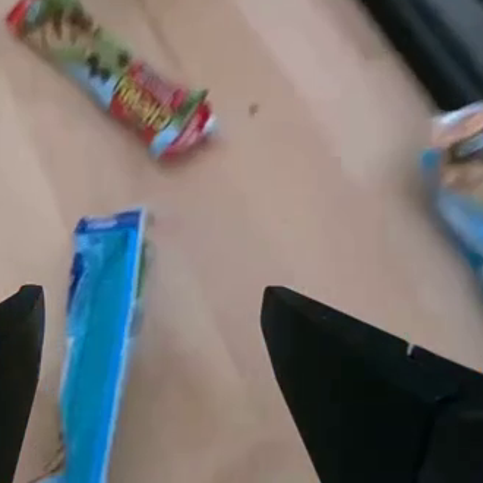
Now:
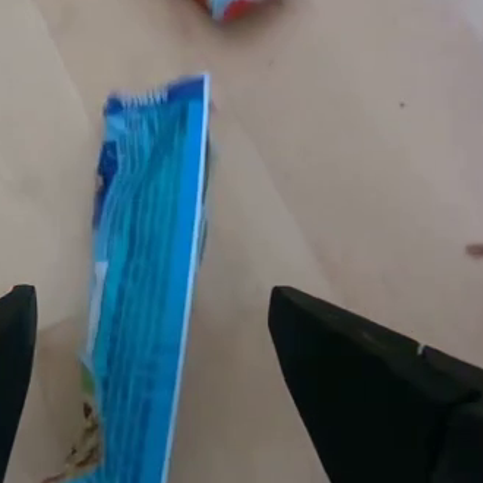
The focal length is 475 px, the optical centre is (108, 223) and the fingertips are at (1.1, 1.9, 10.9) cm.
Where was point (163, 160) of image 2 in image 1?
[111, 269]
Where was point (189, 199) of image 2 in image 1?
[126, 295]
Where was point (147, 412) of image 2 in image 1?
[93, 439]
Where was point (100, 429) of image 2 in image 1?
[65, 450]
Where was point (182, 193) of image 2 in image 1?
[122, 291]
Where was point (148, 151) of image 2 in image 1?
[102, 261]
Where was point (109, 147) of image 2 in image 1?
[78, 256]
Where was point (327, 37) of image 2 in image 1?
[236, 170]
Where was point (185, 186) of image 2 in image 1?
[124, 287]
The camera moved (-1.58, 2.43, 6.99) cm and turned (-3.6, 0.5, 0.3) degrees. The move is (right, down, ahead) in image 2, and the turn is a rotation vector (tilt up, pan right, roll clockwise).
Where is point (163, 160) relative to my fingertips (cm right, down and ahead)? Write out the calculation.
In image 1: (111, 269)
Lens distortion: small
Corrected for the turn = (111, 269) rotated by (3.6, -0.5, -0.3) degrees = (107, 239)
Disparity in y = 239 − 160 = 79 px
Pixels from centre = 239 − 223 = 16 px
Depth = (focal length × move down − pixels from centre × move ahead) / disparity = (475 × 2.43 − 16 × 6.99) / 79 = (1154.25 − 111.84) / 79 = 1042.41 / 79 = 13.2 cm
Right of the camera = (x − centre x) × depth / focal length = (163 − 108) × 13.2 / 475 = 1.5 cm
Down from the camera = (y − centre y) × depth / focal length = (160 − 223) × 13.2 / 475 = -1.8 cm
Offset = (right, down, depth) − fingertips = (1.5, -1.8, 13.2) − (1.1, 1.9, 10.9) = (0.4, -3.7, 2.3) cm
Would closing now pinch that exact spot? no
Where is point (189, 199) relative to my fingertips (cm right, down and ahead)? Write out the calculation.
In image 1: (126, 295)
Lens distortion: small
Corrected for the turn = (126, 295) rotated by (3.6, -0.5, -0.3) degrees = (122, 265)
Disparity in x = 122 − 189 = -67 px
Pixels from centre = 122 − 108 = 14 px
Depth = (focal length × move right − pixels from centre × move ahead) / disparity = (475 × (-1.58) − 14 × 6.99) / (-67) = (-750.5 − 97.86) / (-67) = -848.36 / (-67) = 12.7 cm
Right of the camera = (x − centre x) × depth / focal length = (189 − 108) × 12.7 / 475 = 2.2 cm
Down from the camera = (y − centre y) × depth / focal length = (199 − 223) × 12.7 / 475 = -0.6 cm
Offset = (right, down, depth) − fingertips = (2.2, -0.6, 12.7) − (1.1, 1.9, 10.9) = (1.1, -2.5, 1.8) cm
Would closing now pinch that exact spot? no
